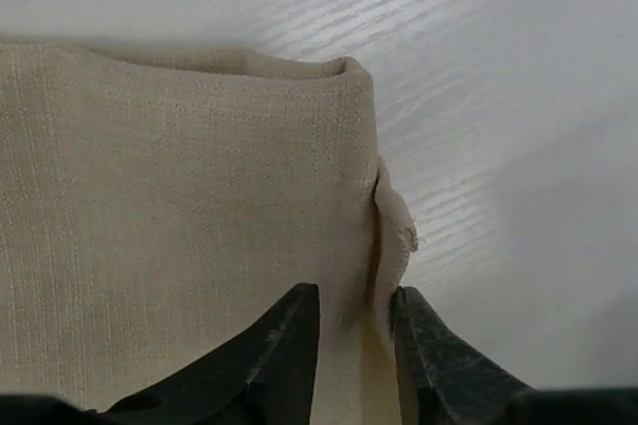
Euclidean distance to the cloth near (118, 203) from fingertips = 72 millimeters
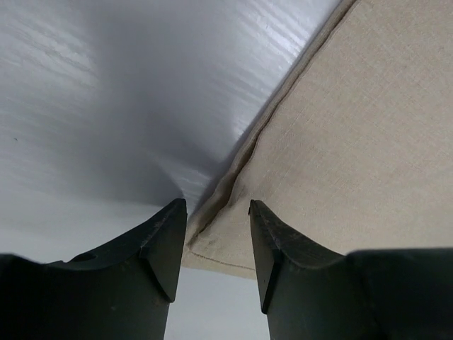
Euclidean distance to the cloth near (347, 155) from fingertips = 79 millimeters
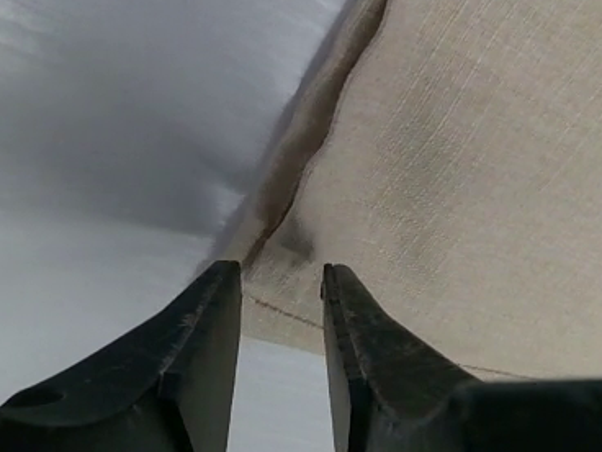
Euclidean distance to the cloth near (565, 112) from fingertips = 83 millimeters
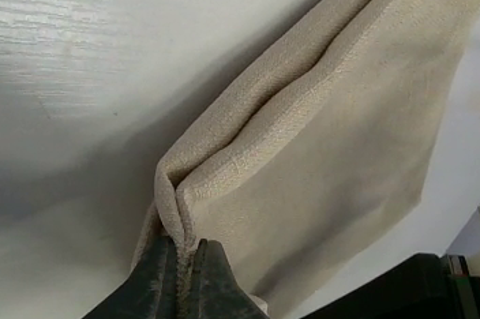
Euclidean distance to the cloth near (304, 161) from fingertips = 88 millimeters
